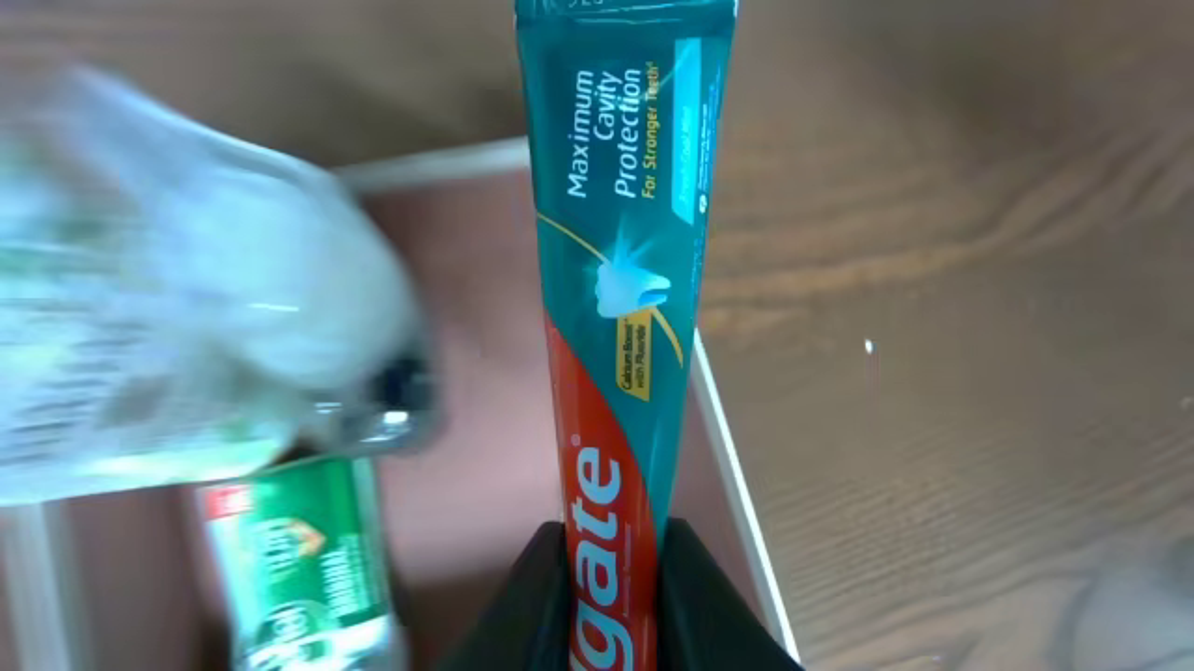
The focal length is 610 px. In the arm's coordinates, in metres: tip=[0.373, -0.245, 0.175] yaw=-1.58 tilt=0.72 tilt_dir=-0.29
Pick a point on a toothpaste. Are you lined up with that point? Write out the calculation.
Toothpaste: pixel (624, 56)
Spot straight below the gripper: (596, 551)
Gap right in the picture ~ -0.008 m, ignoring height (the point only appears right of the landing spot because of the viewpoint)
Gap up in the picture ~ 0.055 m
Picture right, in the arm's axes = (cos(yaw), sin(yaw)) = (cos(-1.58), sin(-1.58)) = (-0.009, -1.000)
Picture up, in the arm's axes = (-sin(yaw), cos(yaw)) = (1.000, -0.009)
Move = gap right * picture right + gap up * picture up = -0.008 * (-0.009, -1.000) + 0.055 * (1.000, -0.009) = (0.055, 0.008) m
Target = tip + move = (0.373, -0.245) + (0.055, 0.008) = (0.428, -0.237) m
Length of the move = sqrt(0.055**2 + 0.008**2) = 0.056 m
Lined up (within 0.02 m)? 0.056 >= 0.02, so no
